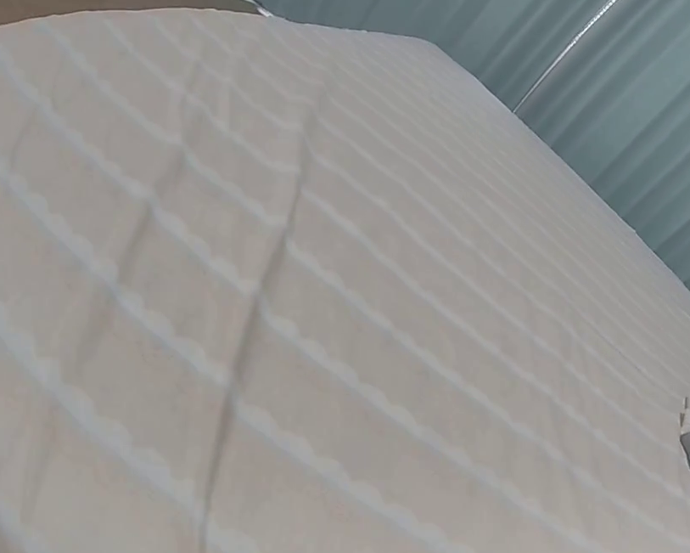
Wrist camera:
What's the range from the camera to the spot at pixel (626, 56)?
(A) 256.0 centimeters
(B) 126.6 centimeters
B

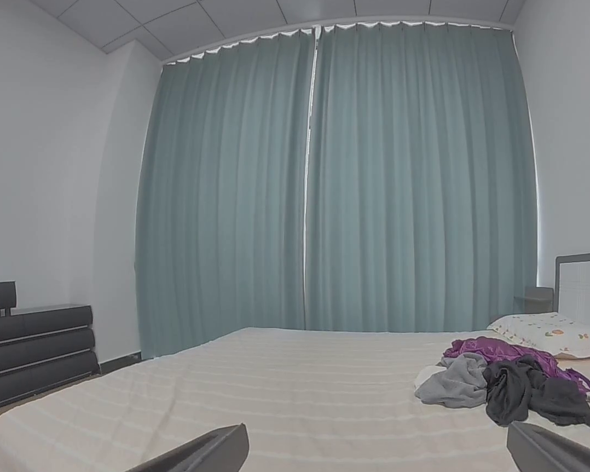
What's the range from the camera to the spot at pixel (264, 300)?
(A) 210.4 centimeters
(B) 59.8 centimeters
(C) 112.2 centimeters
A

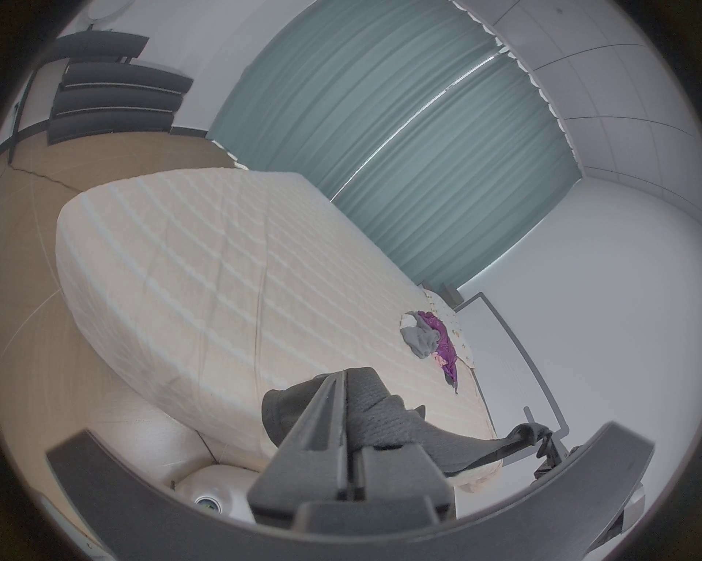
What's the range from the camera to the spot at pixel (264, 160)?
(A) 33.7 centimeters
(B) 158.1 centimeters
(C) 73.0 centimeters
B

